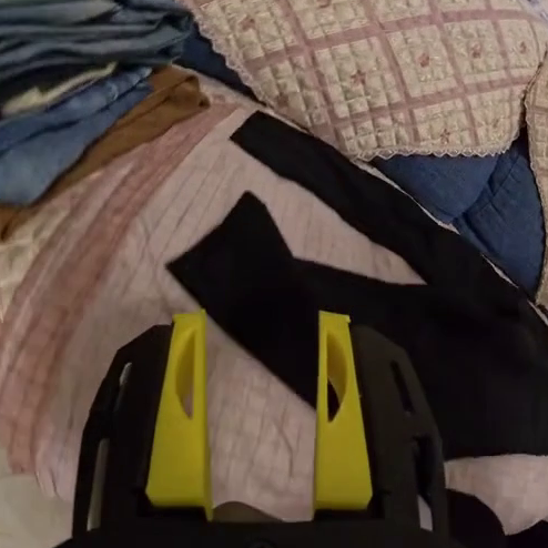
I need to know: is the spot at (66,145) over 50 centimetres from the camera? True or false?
False.
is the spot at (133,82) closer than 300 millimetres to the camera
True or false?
False.
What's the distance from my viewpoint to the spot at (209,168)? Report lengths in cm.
40.9 centimetres.
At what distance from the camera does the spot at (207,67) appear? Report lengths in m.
0.590 metres.
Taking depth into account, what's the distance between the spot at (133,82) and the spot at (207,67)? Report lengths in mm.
273 millimetres.
